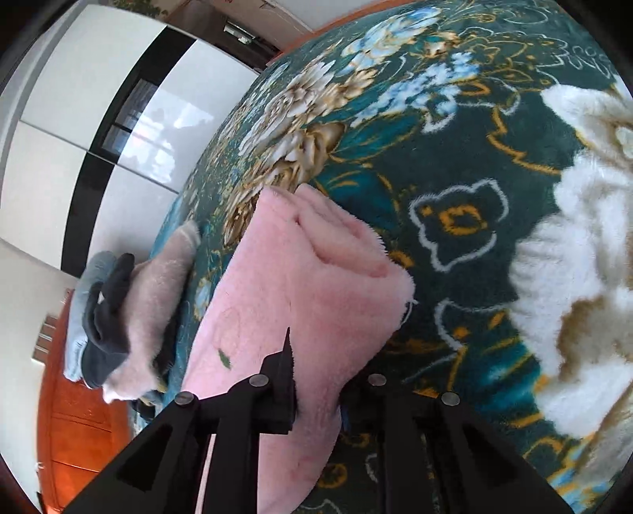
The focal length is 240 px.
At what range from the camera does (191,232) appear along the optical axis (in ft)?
1.349

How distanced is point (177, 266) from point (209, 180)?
336 mm

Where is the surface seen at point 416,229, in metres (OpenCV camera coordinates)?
(0.052, -0.022, 0.117)

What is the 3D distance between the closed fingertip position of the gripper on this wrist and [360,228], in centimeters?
6.5

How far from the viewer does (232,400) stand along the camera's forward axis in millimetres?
69

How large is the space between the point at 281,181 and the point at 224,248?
0.127 meters

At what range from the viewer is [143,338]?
0.303 metres

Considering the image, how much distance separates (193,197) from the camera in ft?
2.368

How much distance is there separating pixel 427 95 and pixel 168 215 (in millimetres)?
1524

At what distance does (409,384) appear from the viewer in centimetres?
9.4

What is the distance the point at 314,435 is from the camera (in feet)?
0.274

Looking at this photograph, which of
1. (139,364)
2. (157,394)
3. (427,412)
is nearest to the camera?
(427,412)

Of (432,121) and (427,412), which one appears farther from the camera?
(432,121)

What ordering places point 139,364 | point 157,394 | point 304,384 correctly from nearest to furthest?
1. point 304,384
2. point 139,364
3. point 157,394

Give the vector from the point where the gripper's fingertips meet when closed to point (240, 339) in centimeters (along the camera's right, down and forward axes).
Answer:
(-5.5, 1.2, 3.6)

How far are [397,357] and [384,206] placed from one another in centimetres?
8.6

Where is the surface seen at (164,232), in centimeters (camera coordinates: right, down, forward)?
(-80.8, -21.0, 110.5)

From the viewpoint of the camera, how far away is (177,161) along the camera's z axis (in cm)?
138.5

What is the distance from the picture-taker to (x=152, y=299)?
0.331 meters

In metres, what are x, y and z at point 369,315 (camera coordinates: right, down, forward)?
(0.022, 0.018, 0.098)

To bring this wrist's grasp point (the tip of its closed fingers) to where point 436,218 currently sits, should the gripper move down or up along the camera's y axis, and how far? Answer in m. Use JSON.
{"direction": "up", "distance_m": 0.064}

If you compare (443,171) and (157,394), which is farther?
(157,394)

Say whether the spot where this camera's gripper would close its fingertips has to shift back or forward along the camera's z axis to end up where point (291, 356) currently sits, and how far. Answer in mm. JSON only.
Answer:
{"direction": "back", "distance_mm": 31}

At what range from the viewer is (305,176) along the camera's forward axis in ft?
0.716

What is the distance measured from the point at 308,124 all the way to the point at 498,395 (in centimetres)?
31.6

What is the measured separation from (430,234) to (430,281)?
0.024m

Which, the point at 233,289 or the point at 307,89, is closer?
the point at 233,289
